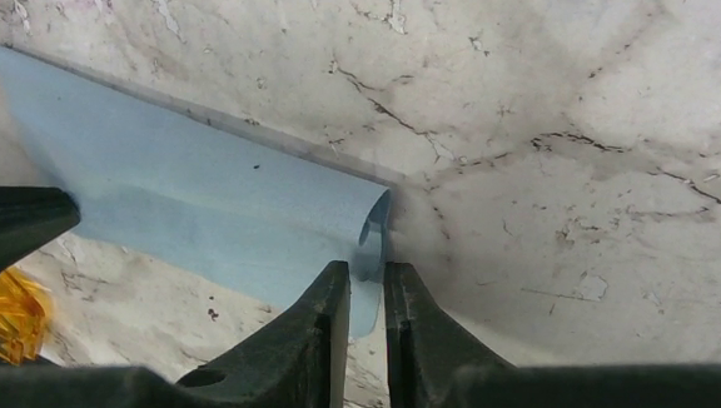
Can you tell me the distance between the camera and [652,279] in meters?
0.12

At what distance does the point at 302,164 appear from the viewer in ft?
0.48

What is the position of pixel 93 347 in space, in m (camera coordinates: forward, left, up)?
(0.252, 0.121, -0.065)

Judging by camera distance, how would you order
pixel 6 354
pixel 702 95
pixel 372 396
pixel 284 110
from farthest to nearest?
pixel 6 354, pixel 372 396, pixel 284 110, pixel 702 95

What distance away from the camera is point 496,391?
0.03m

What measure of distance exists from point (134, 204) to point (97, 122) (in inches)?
1.15

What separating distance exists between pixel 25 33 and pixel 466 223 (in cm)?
14.6

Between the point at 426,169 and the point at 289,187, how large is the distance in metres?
0.04

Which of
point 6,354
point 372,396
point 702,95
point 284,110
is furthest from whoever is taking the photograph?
point 6,354

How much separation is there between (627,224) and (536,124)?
0.03 meters

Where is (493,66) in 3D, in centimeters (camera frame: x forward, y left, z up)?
(11.4, -2.8, 2.9)

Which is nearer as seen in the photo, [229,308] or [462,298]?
[462,298]

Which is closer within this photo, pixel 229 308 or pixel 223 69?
pixel 223 69

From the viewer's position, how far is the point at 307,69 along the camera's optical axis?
134 millimetres

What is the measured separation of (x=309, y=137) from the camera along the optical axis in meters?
0.14

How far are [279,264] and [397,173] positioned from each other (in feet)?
0.18

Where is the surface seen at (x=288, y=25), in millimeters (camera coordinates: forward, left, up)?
(131, 17, 43)

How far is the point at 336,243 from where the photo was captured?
0.15 meters

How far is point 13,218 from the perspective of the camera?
0.18 meters

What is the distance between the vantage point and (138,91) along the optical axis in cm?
16.3

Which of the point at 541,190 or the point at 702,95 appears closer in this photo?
the point at 702,95

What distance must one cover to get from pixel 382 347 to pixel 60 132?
12.4 cm

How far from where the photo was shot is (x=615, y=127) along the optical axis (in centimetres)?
10.8
